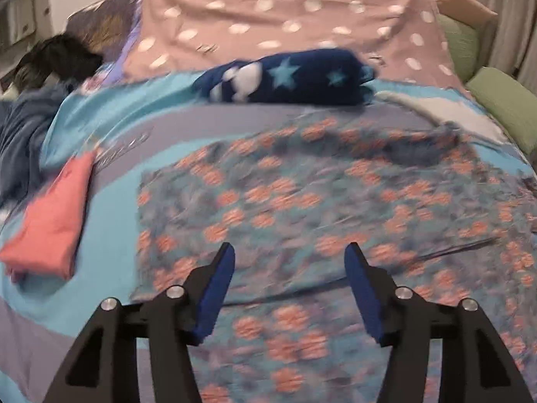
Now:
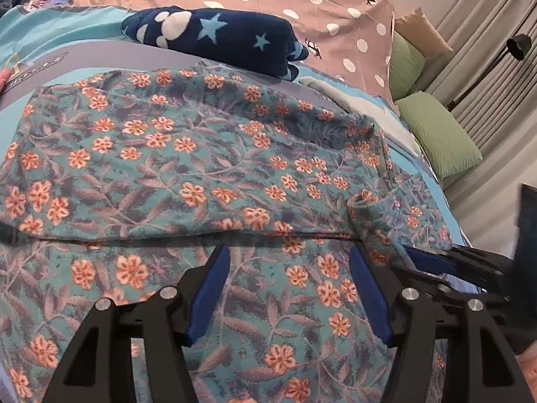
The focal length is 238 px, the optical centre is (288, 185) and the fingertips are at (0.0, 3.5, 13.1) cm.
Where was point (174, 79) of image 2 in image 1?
[277, 139]
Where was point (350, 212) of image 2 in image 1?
[458, 225]
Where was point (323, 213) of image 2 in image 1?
[436, 233]
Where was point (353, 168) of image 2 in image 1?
[451, 180]
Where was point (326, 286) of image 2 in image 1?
[446, 297]
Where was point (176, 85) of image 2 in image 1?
[279, 144]
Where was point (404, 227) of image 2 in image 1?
[507, 222]
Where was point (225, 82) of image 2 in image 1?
[324, 132]
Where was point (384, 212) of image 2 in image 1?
[486, 214]
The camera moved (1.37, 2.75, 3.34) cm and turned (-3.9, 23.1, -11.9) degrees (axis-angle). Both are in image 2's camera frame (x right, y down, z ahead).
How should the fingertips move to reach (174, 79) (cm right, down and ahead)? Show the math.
In image 1: (277, 139)
Lens distortion: too large to triangulate
Depth ~ 20.8 cm
Right of the camera ~ -11.7 cm
Down from the camera ~ -11.0 cm
From the fingertips = (right, down, depth) - fingertips = (-11.7, -11.0, 20.8) - (0.0, 3.5, 13.1) = (-11.7, -14.5, 7.7) cm
If I closed now, would that point be between the fingertips? no
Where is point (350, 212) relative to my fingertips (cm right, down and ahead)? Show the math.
In image 1: (458, 225)
Lens distortion: too large to triangulate
Depth ~ 21.8 cm
Right of the camera ~ 5.9 cm
Down from the camera ~ 2.6 cm
From the fingertips = (right, down, depth) - fingertips = (5.9, 2.6, 21.8) - (0.0, 3.5, 13.1) = (5.9, -0.9, 8.7) cm
If I closed now, would that point be between the fingertips? no
